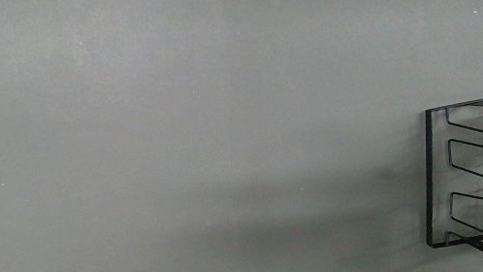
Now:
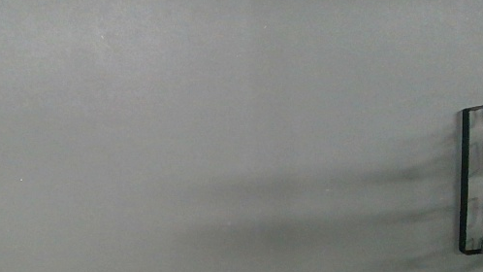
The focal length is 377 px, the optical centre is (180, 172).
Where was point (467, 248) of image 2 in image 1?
[434, 241]
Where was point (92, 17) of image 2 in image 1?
[70, 25]
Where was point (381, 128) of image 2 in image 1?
[351, 129]
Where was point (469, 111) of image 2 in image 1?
[431, 111]
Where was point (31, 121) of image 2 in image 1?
[11, 127]
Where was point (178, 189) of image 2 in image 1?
[158, 191]
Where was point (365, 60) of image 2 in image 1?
[333, 64]
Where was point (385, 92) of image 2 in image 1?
[353, 95]
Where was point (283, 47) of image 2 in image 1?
[256, 52]
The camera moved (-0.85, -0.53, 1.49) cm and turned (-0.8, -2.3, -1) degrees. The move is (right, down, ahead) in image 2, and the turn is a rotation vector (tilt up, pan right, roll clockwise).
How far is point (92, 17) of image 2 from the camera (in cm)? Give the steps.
Same point in image 1: (70, 25)
Lens distortion: small
Corrected for the turn = (70, 25) rotated by (0.8, 2.3, 1) degrees = (88, 19)
Shift in x = 88 - 92 = -4 px, too small to triangulate
Estimated depth ≈ 52.9 cm
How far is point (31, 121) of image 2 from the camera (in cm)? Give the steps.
Same point in image 1: (11, 127)
Lens distortion: small
Corrected for the turn = (11, 127) rotated by (0.8, 2.3, 1) degrees = (29, 120)
Shift in x = 29 - 31 = -2 px, too small to triangulate
Estimated depth ≈ 56.4 cm
